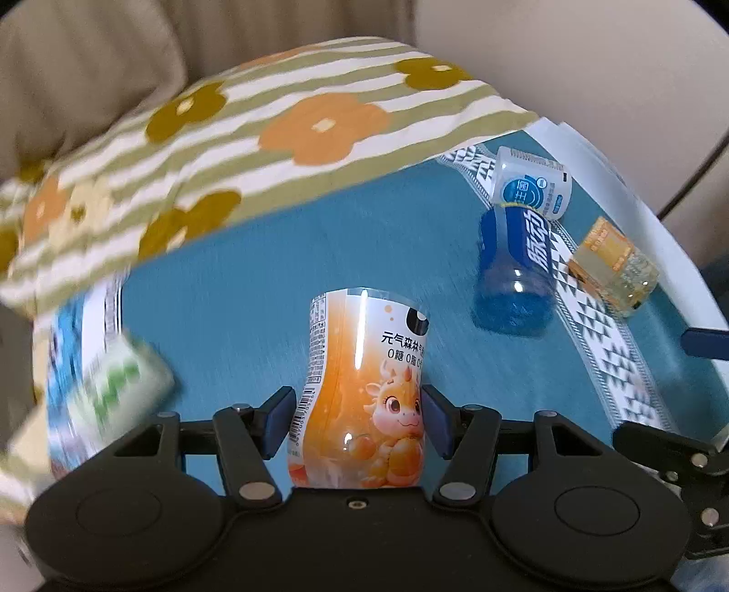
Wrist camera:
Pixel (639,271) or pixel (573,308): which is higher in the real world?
pixel (639,271)
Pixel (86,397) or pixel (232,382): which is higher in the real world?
pixel (86,397)
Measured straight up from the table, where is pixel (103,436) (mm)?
about 44 millimeters
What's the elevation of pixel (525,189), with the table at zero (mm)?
about 43 millimeters
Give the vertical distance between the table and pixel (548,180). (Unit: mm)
about 55 millimeters
